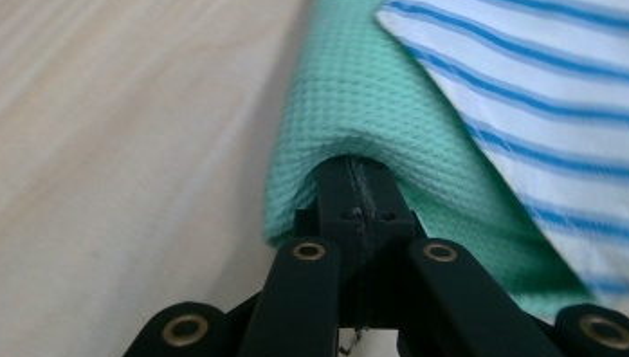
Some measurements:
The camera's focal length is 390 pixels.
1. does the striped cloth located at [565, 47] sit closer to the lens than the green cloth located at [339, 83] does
No
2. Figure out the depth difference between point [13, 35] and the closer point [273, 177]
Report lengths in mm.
31 millimeters
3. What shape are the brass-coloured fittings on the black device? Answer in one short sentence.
The brass-coloured fittings are round rings.
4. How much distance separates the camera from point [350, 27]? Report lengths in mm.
100 millimeters
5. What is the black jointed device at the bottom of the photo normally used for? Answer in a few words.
Gripping and picking up objects
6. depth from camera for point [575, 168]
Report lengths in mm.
101 millimeters
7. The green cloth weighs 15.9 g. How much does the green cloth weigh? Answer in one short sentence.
The green cloth weighs 15.9 g.
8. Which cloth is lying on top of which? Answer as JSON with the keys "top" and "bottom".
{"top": "blue and white striped cloth", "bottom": "green cloth"}
